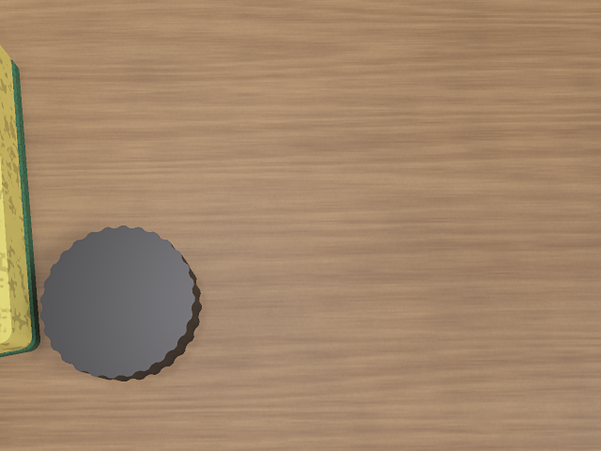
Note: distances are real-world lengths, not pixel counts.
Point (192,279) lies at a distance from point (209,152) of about 4.8cm.
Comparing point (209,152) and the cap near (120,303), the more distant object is point (209,152).
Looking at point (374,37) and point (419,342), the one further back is point (374,37).
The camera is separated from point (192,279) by 20.9cm.
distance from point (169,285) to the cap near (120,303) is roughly 1.6cm
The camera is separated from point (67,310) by 19.8cm.
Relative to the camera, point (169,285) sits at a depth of 20.0cm.
